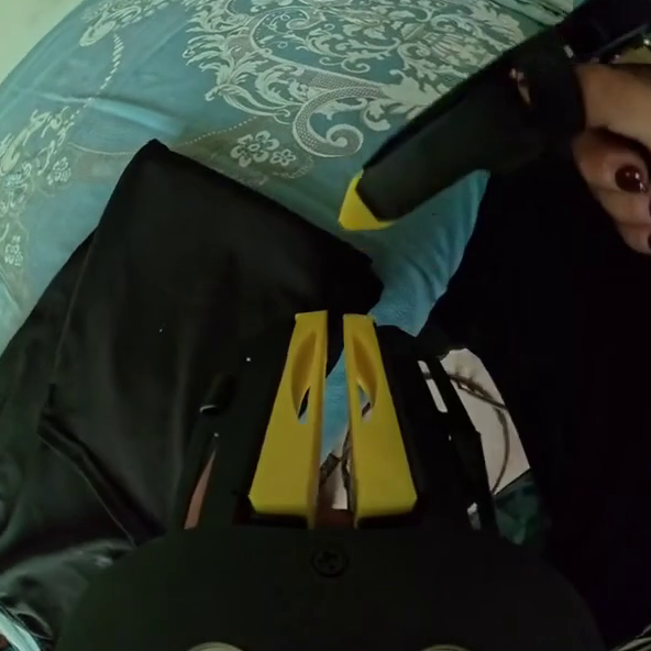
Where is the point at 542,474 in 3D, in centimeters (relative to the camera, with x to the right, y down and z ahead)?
(17.1, 11.7, 19.0)

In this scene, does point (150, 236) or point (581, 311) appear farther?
point (150, 236)

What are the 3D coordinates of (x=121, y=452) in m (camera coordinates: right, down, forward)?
(-0.166, 0.102, 0.206)

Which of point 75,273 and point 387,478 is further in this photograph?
point 75,273

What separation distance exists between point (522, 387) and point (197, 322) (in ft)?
0.830

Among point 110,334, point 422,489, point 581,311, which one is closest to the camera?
point 422,489

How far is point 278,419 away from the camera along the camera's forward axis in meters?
0.080

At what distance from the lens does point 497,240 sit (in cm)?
22.2

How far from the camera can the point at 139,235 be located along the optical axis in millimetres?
215

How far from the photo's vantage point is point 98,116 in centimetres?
26.6

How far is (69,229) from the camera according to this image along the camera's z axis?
252mm

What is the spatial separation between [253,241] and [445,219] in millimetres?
152

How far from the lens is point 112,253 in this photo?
8.48 inches

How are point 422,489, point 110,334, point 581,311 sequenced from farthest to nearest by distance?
point 110,334 > point 581,311 > point 422,489

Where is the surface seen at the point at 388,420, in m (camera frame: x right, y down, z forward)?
(0.017, 0.026, 0.080)

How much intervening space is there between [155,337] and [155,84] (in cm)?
30.1

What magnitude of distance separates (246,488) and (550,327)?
215 millimetres

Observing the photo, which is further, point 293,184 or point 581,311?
point 293,184

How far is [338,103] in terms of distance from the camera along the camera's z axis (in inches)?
9.16

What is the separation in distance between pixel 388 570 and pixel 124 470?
24.9cm

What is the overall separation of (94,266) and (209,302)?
0.397 feet

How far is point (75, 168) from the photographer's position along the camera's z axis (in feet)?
0.856

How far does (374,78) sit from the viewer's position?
23.2cm
